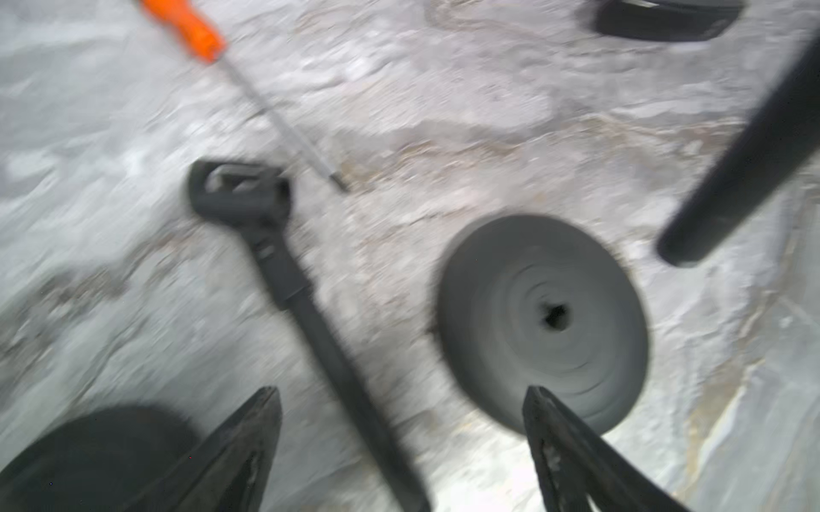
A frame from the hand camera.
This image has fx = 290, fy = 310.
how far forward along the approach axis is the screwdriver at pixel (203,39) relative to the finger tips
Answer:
18 cm
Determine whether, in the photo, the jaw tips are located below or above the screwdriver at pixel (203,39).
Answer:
below
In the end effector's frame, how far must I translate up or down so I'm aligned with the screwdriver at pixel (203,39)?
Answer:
up by 12 cm
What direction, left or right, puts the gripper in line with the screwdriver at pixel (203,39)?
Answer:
left
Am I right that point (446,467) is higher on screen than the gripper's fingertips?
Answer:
no
